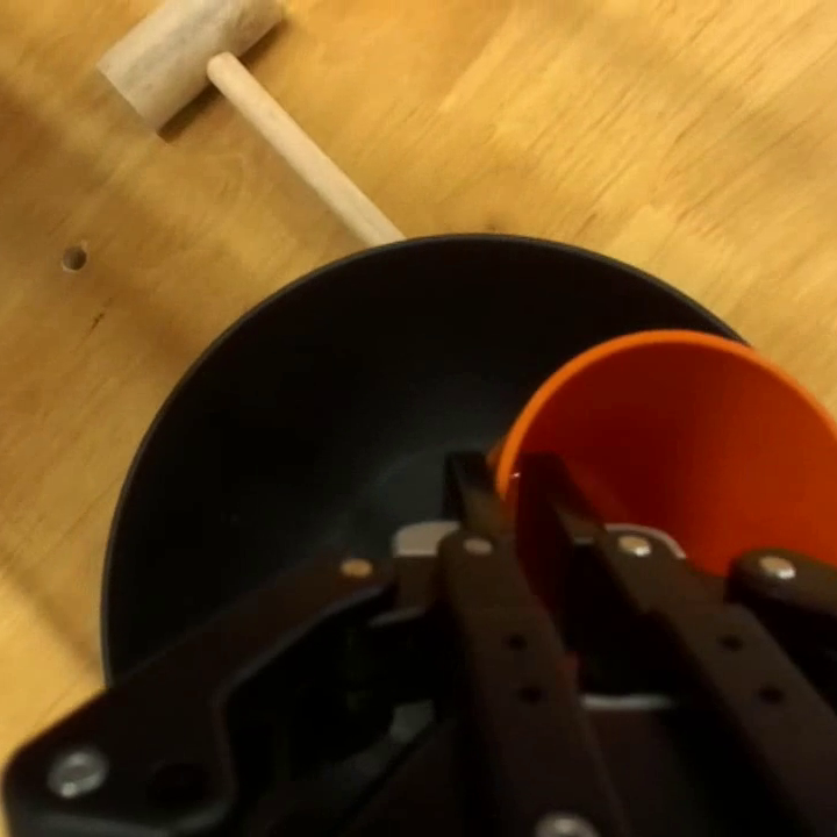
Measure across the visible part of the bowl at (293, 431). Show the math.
True size ≈ 14.1 cm
Edge pixels: (104, 558), (605, 257)
Size in pixels = √((605 - 104)² + (558 - 257)²) = 584 px
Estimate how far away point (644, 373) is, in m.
0.177
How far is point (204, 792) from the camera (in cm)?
8.5
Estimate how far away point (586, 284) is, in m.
0.203
